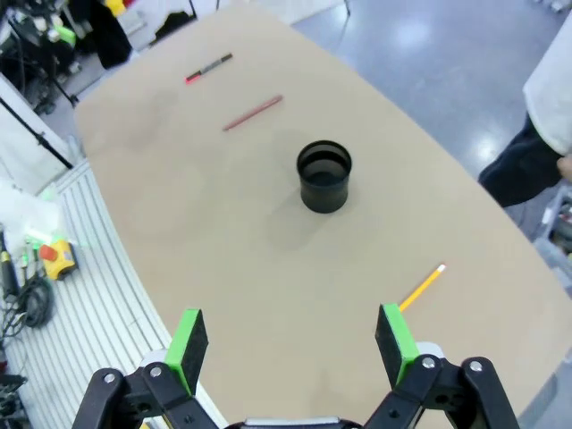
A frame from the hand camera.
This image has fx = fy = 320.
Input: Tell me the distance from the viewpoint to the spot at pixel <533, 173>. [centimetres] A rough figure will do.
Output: 81 centimeters.
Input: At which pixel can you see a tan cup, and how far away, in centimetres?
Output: I don't see the tan cup anywhere in the frame.
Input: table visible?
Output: Yes.
